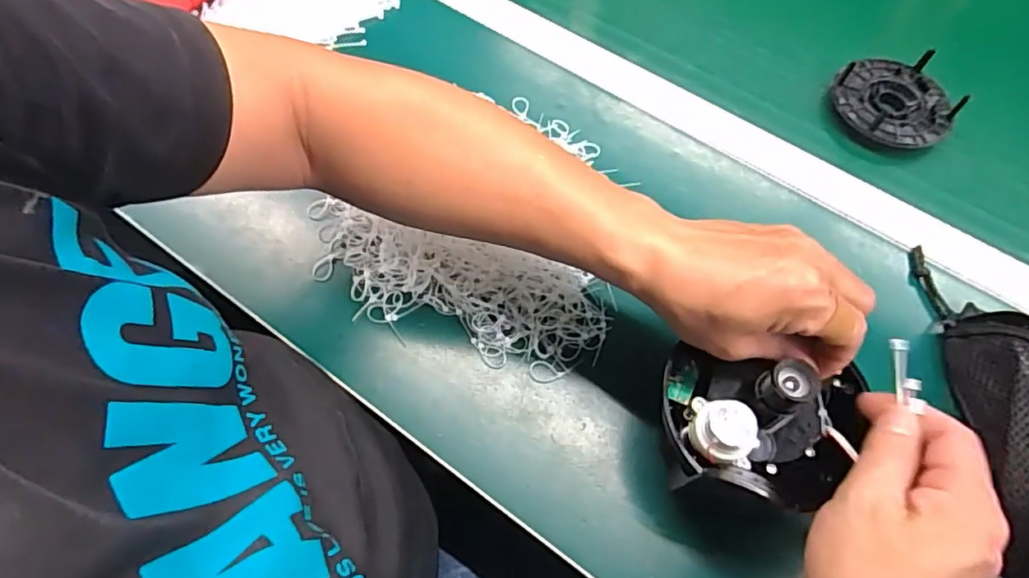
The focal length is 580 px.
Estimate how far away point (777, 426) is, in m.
0.29
